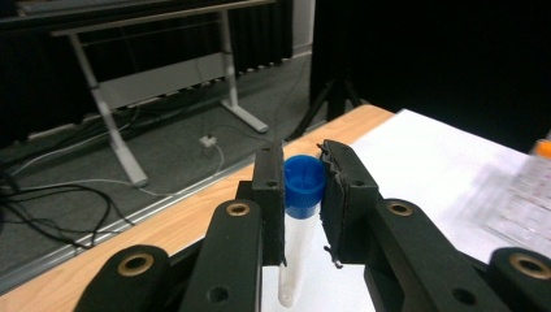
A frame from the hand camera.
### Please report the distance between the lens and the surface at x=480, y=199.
about 417 mm

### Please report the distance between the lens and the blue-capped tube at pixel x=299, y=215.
about 97 mm

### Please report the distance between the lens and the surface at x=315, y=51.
about 1467 mm

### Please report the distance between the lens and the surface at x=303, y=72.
about 2438 mm

